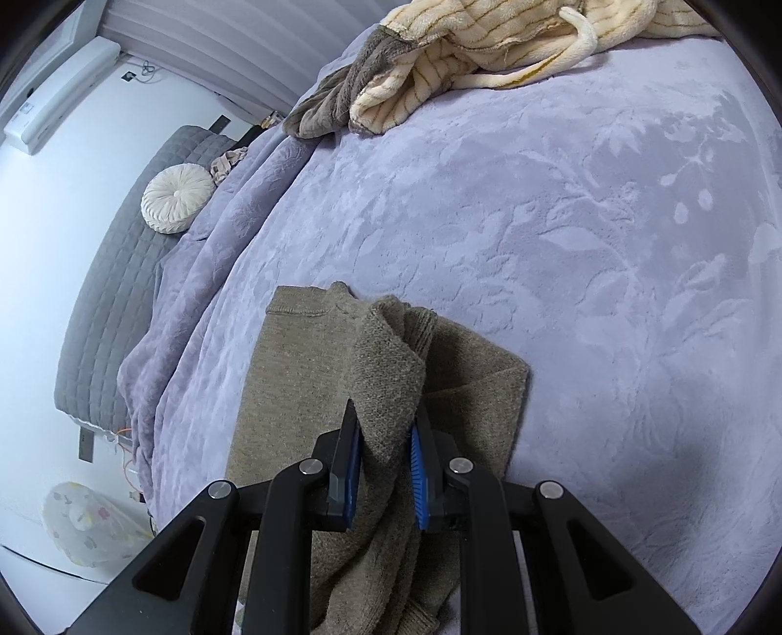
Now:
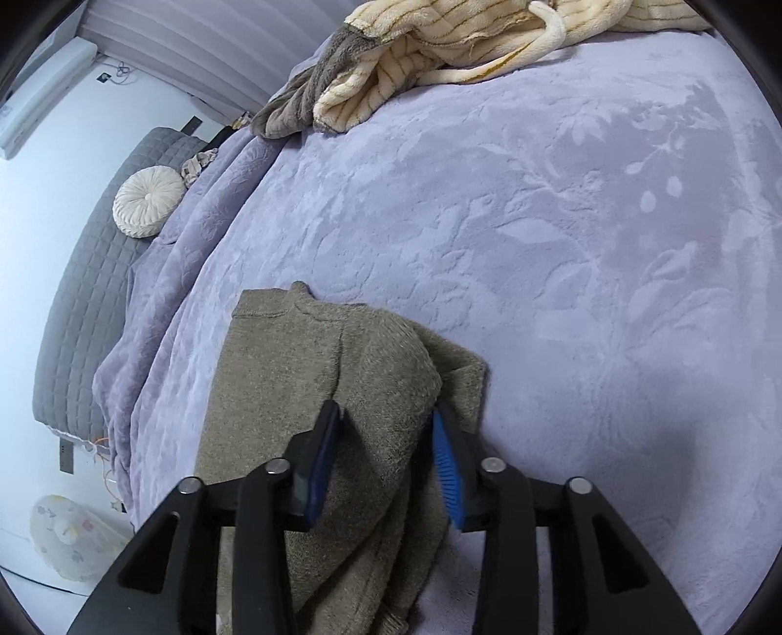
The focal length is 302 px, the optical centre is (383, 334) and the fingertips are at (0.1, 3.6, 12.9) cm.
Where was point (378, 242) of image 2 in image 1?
[422, 244]
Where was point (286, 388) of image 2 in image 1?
[328, 387]
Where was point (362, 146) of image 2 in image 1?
[403, 148]
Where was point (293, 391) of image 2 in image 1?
[335, 391]
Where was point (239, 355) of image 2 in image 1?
[275, 352]
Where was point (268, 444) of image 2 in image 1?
[308, 442]
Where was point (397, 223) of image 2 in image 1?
[441, 226]
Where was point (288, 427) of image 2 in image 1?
[328, 426]
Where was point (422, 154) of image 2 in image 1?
[465, 159]
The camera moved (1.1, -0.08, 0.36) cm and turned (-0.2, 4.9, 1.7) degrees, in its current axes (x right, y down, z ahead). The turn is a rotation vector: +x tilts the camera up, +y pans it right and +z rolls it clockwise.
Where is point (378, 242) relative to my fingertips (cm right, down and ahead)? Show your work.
Match in image 1: (422, 244)
Lens distortion: too large to triangulate
Depth by eye ≈ 19.0 cm
Right of the camera ≈ -0.3 cm
Down from the camera ≈ -6.0 cm
Offset = (right, down, depth) - fingertips = (-0.3, -6.0, 19.0) - (0.1, 3.6, 12.9) = (-0.4, -9.6, 6.1) cm
Between the fingers? no
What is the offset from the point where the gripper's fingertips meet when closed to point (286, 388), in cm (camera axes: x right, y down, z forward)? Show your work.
Match in image 1: (328, 387)
Lens distortion: too large to triangulate
Depth by eye ≈ 17.6 cm
Right of the camera ≈ -5.9 cm
Down from the camera ≈ 3.3 cm
Offset = (right, down, depth) - fingertips = (-5.9, 3.3, 17.6) - (0.1, 3.6, 12.9) = (-6.0, -0.3, 4.7) cm
Between the fingers? no
